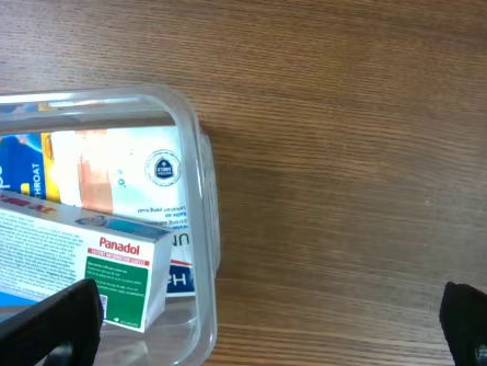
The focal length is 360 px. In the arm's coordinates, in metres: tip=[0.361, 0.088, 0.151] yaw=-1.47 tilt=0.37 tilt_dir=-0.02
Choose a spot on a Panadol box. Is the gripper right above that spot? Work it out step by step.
Panadol box: pixel (36, 244)
Going straight down, the gripper lands at: (270, 201)
Offset right in the picture ≈ -0.125 m
Offset up in the picture ≈ -0.012 m
Picture right, in the arm's axes = (cos(yaw), sin(yaw)) = (cos(-1.47), sin(-1.47)) = (0.101, -0.995)
Picture up, in the arm's axes = (-sin(yaw), cos(yaw)) = (0.995, 0.101)
Move = offset right * picture right + offset up * picture up = -0.125 * (0.101, -0.995) + (-0.012) * (0.995, 0.101) = (-0.025, 0.123) m
Goal = tip + move = (0.361, 0.088) + (-0.025, 0.123) = (0.336, 0.211) m
Distance to move = sqrt((-0.025)^2 + 0.123^2) = 0.126 m
Lined up (within 0.02 m)? 0.126 >= 0.02, so no
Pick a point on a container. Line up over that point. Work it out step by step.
Container: pixel (177, 342)
Going straight down, the gripper lands at: (270, 201)
Offset right in the picture ≈ -0.047 m
Offset up in the picture ≈ -0.058 m
Picture right, in the arm's axes = (cos(yaw), sin(yaw)) = (cos(-1.47), sin(-1.47)) = (0.101, -0.995)
Picture up, in the arm's axes = (-sin(yaw), cos(yaw)) = (0.995, 0.101)
Move = offset right * picture right + offset up * picture up = -0.047 * (0.101, -0.995) + (-0.058) * (0.995, 0.101) = (-0.062, 0.041) m
Goal = tip + move = (0.361, 0.088) + (-0.062, 0.041) = (0.299, 0.129) m
Distance to move = sqrt((-0.062)^2 + 0.041^2) = 0.074 m
Lined up already (within 0.02 m)? 0.074 >= 0.02, so no
